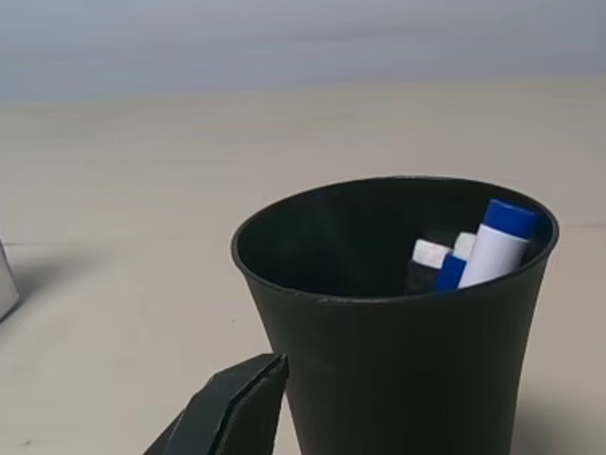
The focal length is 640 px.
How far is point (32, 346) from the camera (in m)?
0.356
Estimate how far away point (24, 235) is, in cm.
51.0
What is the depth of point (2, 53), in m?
1.342
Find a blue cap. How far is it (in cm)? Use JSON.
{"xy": [505, 217], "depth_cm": 17.6}
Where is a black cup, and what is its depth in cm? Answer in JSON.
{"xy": [401, 378], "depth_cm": 14.8}
